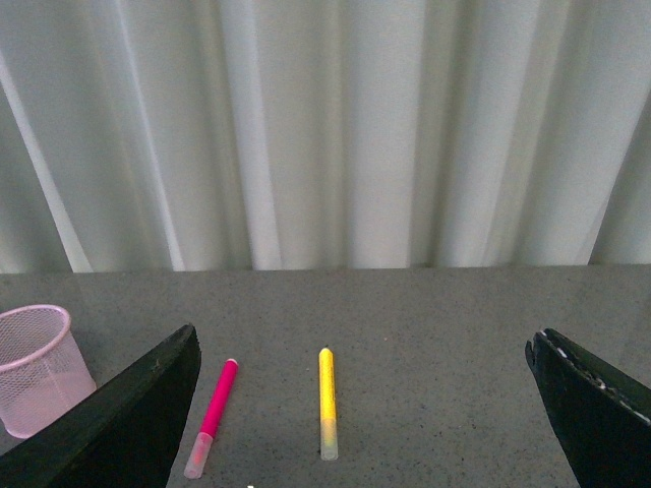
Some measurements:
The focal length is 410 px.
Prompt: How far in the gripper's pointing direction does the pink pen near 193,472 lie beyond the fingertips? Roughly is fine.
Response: 0.13 meters

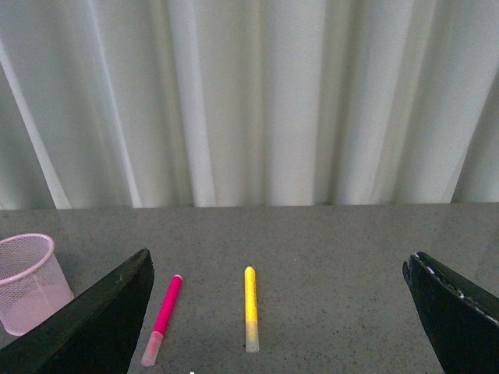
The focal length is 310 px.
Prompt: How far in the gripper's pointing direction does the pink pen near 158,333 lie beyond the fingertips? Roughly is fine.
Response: 0.16 meters

